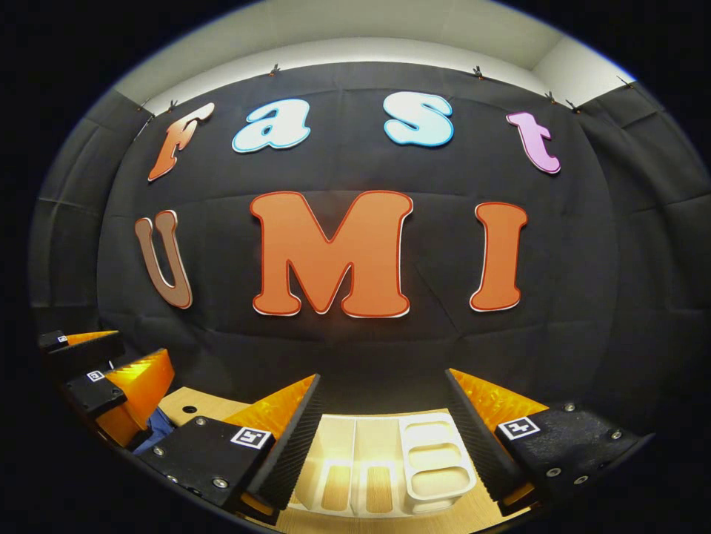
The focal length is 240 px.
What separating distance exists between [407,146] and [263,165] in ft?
1.043

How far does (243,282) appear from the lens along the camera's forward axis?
18.67 inches

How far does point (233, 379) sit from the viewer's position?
0.530 meters

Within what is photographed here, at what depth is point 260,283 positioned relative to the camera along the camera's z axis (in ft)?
1.563

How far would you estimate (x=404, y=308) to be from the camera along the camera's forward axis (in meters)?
0.465

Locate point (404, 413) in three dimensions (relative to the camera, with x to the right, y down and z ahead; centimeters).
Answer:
(12.9, 46.1, 52.8)

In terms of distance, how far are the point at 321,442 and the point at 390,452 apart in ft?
0.448

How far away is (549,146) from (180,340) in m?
1.263

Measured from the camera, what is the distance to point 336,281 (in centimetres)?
46.2

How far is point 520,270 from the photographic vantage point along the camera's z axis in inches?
17.48

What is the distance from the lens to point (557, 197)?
419 millimetres

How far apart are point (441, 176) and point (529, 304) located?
402mm

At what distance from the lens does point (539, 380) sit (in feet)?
1.560

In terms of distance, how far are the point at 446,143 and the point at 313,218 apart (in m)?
0.348

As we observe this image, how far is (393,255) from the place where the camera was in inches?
17.70

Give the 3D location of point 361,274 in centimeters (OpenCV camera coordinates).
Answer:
(1.1, 1.5, 45.7)

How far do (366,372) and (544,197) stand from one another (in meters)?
0.660

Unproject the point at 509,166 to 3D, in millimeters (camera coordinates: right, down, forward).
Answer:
(360, -277, 424)
